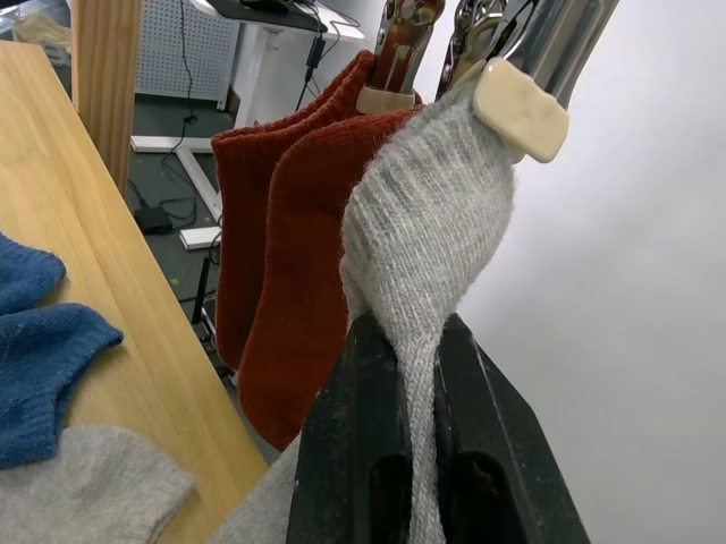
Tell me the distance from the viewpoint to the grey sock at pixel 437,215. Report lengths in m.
0.076m.
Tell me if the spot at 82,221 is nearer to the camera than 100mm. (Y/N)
N.
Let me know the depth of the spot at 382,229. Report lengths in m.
0.076m.
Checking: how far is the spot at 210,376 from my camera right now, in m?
0.262m.
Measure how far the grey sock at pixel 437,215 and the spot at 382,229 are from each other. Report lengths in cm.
1.0cm.
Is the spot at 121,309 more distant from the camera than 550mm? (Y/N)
N.
